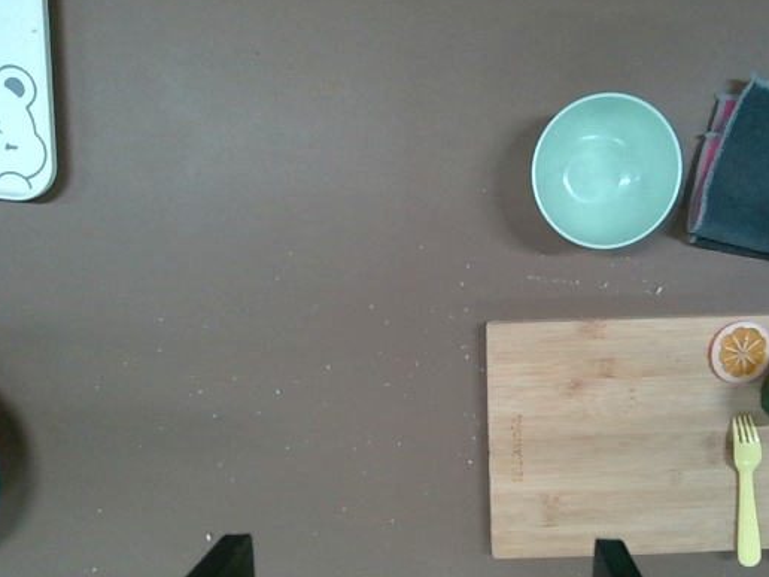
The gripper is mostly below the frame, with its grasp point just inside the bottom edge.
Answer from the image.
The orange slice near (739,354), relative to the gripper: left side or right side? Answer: The orange slice near (739,354) lies to the gripper's right.
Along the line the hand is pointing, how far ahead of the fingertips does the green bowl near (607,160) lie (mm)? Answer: In the gripper's forward direction, the gap from the tips to the green bowl near (607,160) measures 352 mm.
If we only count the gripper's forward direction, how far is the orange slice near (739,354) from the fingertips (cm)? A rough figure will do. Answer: To be level with the orange slice near (739,354), the gripper must still advance 36 cm.
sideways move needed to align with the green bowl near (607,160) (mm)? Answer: To be in line with the green bowl near (607,160), the fingertips should slide 135 mm right.
